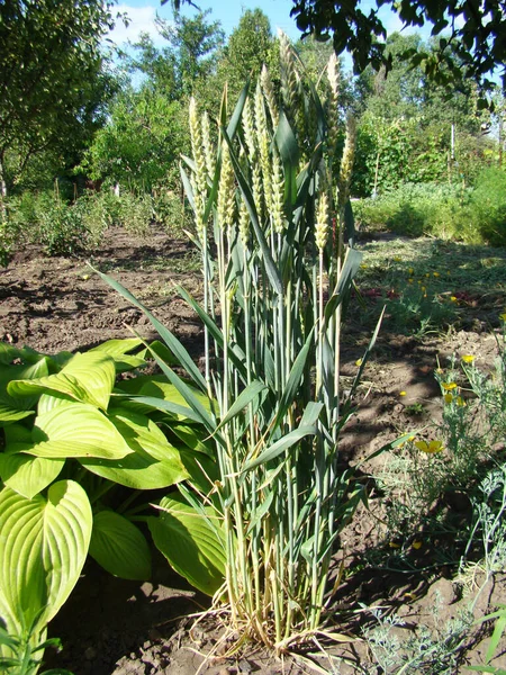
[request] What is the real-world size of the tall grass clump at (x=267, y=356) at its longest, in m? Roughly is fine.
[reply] 0.95 m
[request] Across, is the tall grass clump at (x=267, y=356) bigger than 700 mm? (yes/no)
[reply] no
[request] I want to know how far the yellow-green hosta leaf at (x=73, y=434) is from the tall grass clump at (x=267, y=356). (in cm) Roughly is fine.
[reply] 37 cm
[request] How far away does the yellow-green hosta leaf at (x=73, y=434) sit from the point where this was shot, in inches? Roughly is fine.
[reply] 57 in
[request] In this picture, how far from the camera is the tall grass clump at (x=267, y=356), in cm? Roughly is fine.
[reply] 135 cm
